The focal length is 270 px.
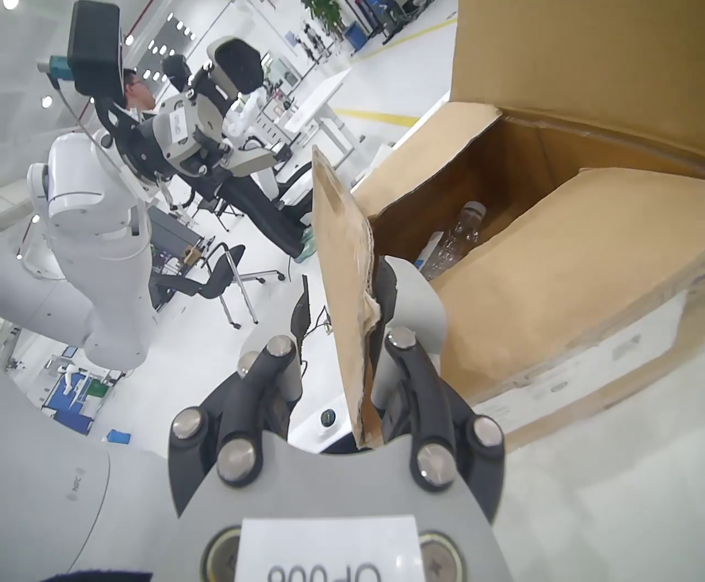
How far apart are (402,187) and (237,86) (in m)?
0.209

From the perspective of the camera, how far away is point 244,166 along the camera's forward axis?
24.4 centimetres

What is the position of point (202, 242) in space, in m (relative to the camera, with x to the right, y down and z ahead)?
(-2.557, -0.710, 4.869)

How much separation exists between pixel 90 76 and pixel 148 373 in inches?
161.62

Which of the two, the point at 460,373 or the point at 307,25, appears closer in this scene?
the point at 460,373

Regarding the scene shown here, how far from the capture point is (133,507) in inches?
12.48

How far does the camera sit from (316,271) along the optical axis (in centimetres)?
194.0

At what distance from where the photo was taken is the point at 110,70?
6.83 inches

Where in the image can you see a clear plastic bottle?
(459, 231)

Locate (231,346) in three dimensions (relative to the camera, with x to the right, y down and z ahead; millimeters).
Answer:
(-926, 550, 2237)

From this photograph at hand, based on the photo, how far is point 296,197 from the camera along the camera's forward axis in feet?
7.571

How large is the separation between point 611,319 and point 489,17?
0.278 m

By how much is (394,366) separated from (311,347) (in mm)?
1518

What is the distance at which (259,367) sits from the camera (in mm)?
79

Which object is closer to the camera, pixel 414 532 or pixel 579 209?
pixel 414 532

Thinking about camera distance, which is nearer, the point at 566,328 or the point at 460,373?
the point at 566,328

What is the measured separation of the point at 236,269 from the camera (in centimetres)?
187.7

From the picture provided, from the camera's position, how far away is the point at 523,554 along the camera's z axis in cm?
18.4
